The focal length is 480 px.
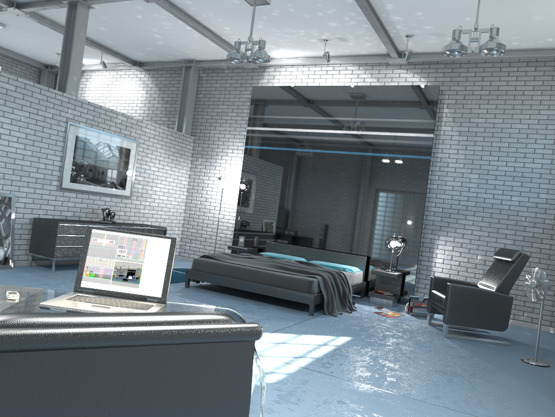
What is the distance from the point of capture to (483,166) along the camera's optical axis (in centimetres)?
734

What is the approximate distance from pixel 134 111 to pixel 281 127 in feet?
12.2

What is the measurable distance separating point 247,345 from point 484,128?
7478 millimetres

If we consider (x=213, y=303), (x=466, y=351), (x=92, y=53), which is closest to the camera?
(x=466, y=351)

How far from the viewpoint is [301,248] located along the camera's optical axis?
27.1ft

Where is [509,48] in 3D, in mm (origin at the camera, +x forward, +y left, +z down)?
(7050, -3406, -2341)

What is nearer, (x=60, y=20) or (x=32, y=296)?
(x=32, y=296)

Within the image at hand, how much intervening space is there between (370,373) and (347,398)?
0.66 metres

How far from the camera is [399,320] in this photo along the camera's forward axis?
20.5 feet

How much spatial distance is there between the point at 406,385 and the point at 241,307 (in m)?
2.54

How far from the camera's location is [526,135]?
23.3 ft

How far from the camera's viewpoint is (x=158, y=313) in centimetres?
74

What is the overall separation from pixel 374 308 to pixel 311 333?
2258mm

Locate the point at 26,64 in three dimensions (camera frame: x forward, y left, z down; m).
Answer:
(11.28, 5.88, -3.36)

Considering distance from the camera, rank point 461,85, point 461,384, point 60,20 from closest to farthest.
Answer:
point 461,384
point 461,85
point 60,20

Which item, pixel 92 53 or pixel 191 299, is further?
pixel 92 53

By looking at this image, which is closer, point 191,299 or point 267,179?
point 191,299

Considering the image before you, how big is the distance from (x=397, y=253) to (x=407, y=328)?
2.09 metres

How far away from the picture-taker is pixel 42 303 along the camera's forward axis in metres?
1.68

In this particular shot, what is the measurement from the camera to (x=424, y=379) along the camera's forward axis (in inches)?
151

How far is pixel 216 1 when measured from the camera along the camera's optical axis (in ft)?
22.1

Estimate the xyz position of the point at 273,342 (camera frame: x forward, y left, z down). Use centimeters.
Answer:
(435, 4, 121)

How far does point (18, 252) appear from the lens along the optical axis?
21.6ft
